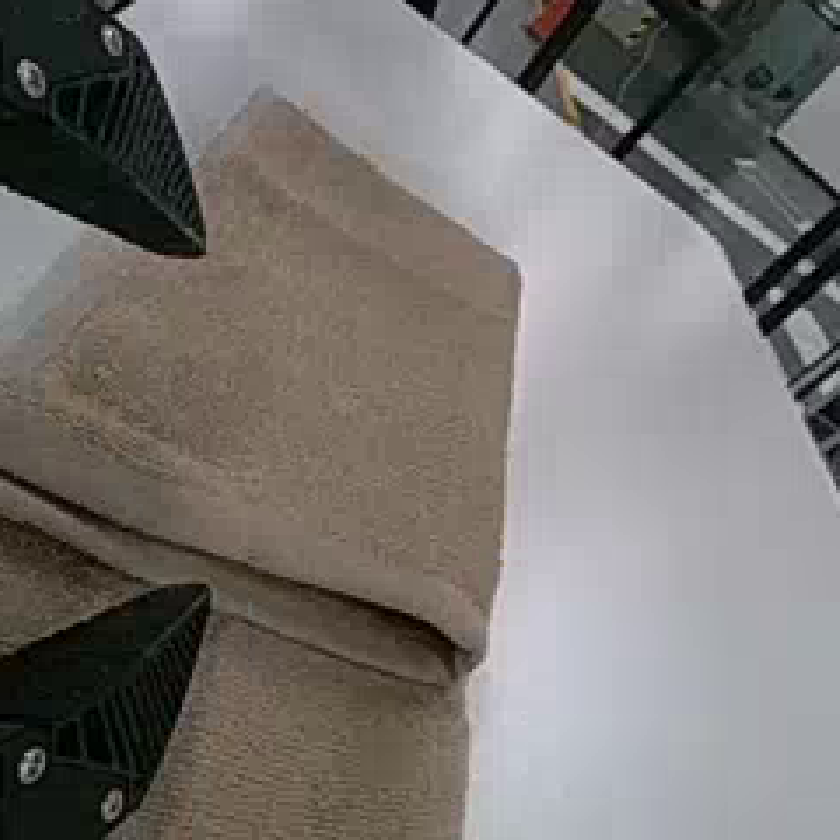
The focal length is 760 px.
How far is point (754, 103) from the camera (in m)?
7.738
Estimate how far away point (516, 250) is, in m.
0.521
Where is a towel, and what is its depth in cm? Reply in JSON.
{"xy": [232, 432], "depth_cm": 25.0}
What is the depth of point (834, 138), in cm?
759.3
